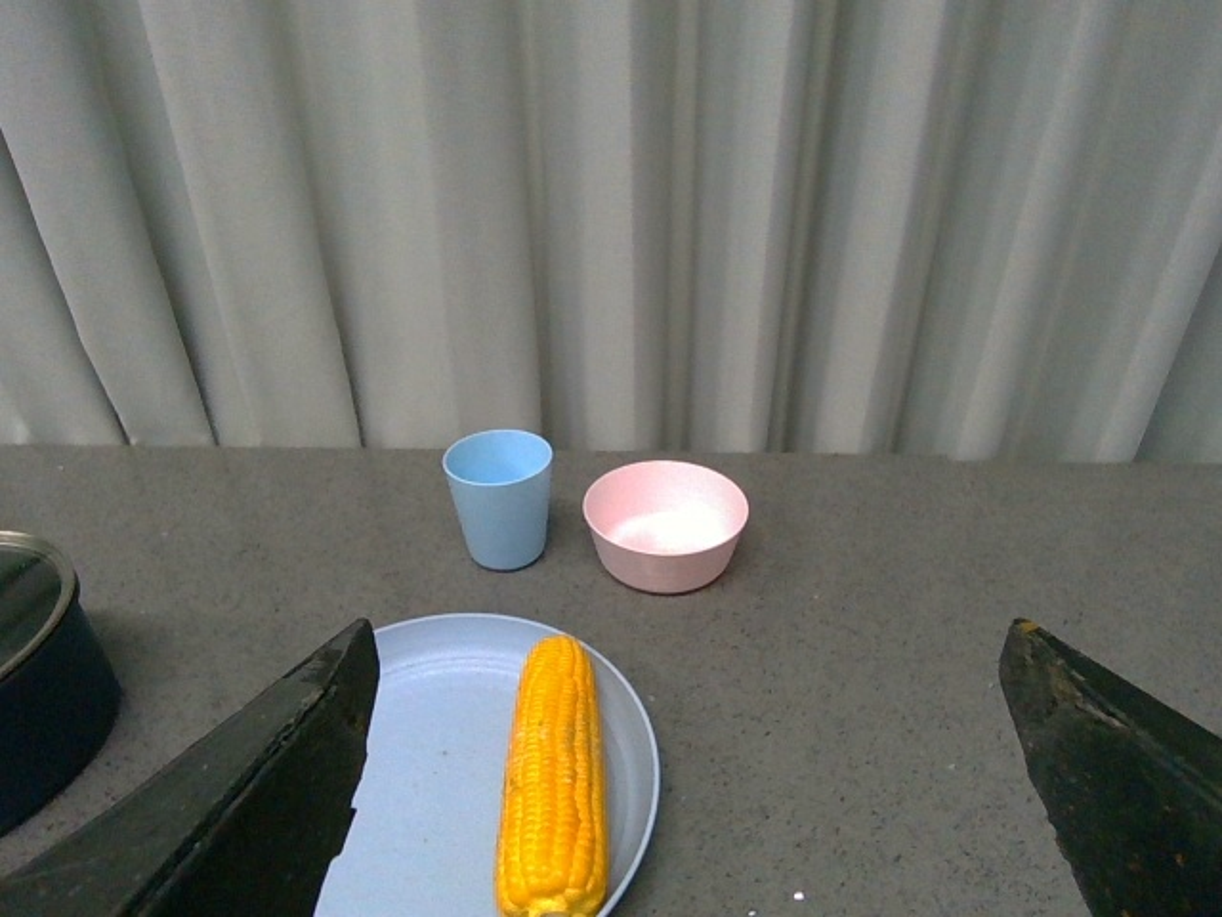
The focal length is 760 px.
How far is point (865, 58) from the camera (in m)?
0.565
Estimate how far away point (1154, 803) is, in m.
0.074
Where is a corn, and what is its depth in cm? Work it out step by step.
Location: (554, 807)
Edges: (506, 775), (604, 775)
Size in pixels = 604 − 506 = 98 px
Actual size ≈ 4.5 cm
Distance = focal length × actual size ÷ size in pixels = 760 × 4.5 ÷ 98 = 34.9 cm
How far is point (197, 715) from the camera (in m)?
0.445
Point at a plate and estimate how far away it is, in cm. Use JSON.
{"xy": [417, 854], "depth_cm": 36.3}
